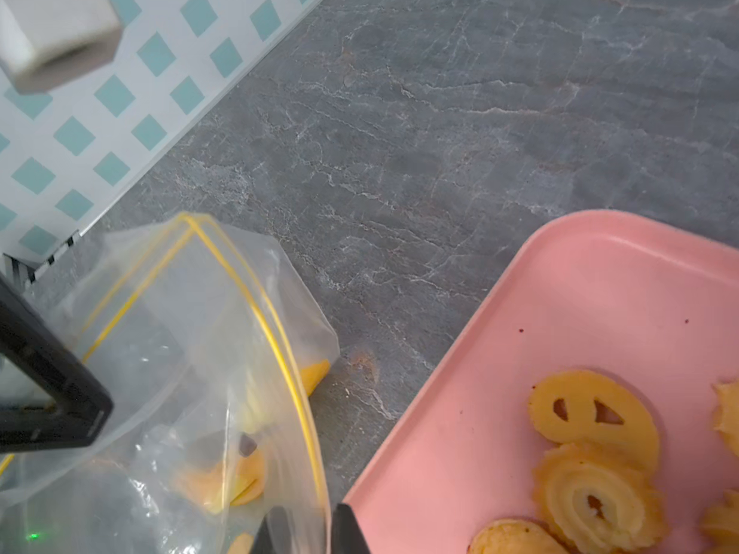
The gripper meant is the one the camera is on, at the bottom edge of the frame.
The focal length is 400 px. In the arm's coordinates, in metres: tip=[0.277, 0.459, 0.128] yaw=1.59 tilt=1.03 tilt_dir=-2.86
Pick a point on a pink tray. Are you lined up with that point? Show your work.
Pink tray: at (617, 294)
Spot straight below the gripper: (409, 545)
Gap right in the image ≈ 0.108 m
Gap up in the image ≈ 0.094 m
Image right, in the arm's axes = (cos(yaw), sin(yaw)) = (cos(1.59), sin(1.59)) = (-0.019, 1.000)
Image up, in the arm's axes = (-sin(yaw), cos(yaw)) = (-1.000, -0.019)
Move = gap right · image right + gap up · image up = 0.108 · (-0.019, 1.000) + 0.094 · (-1.000, -0.019) = (-0.096, 0.106) m
Target = tip + move = (0.277, 0.459) + (-0.096, 0.106) = (0.181, 0.565) m
Length of the move = √((-0.096)² + 0.106²) = 0.143 m
Lined up (within 0.02 m)? 0.143 ≥ 0.02, so no
